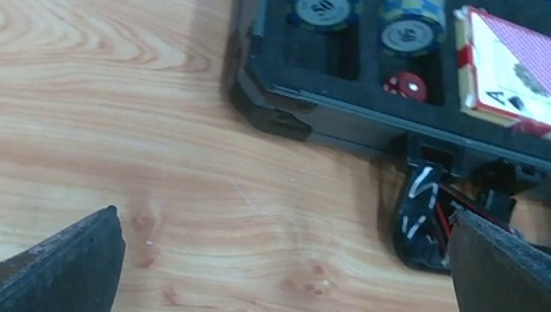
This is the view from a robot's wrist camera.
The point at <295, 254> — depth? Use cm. ~29.3 cm
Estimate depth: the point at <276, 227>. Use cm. ~29.3 cm
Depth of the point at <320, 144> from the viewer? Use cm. ~30.9 cm
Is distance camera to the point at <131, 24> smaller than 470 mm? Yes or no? Yes
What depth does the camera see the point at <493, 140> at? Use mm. ~304 mm
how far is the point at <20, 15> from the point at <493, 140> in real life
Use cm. ~25.0 cm
